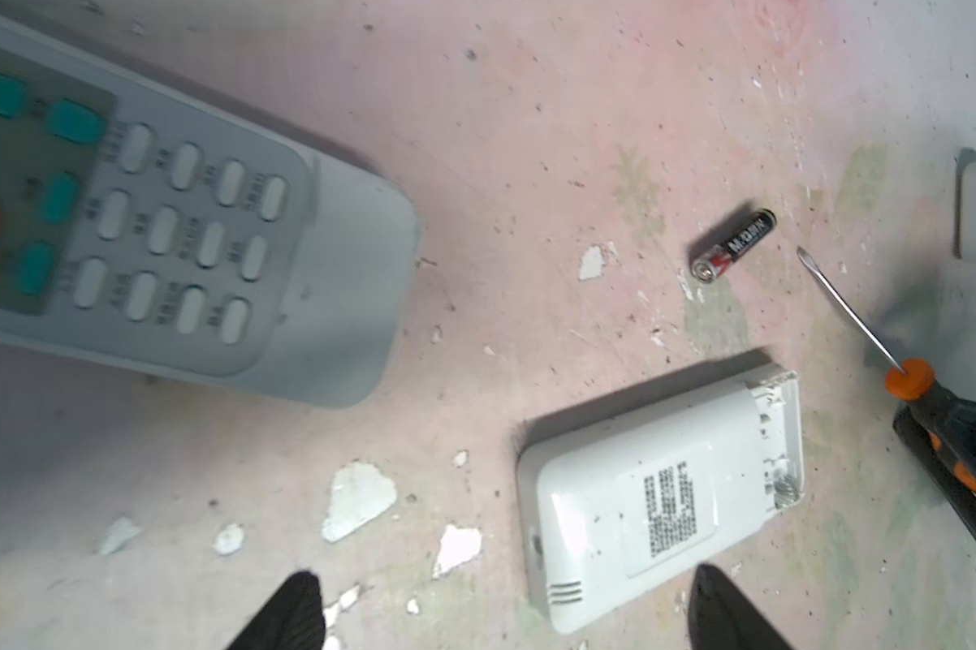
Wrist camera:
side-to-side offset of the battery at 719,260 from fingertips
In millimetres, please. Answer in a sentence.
Taken left-right from the claw, the battery at 719,260 is located 84 mm right.

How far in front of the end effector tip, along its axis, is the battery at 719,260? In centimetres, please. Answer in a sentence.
The fingertips would draw level with the battery at 719,260 after a forward move of 12.2 cm.

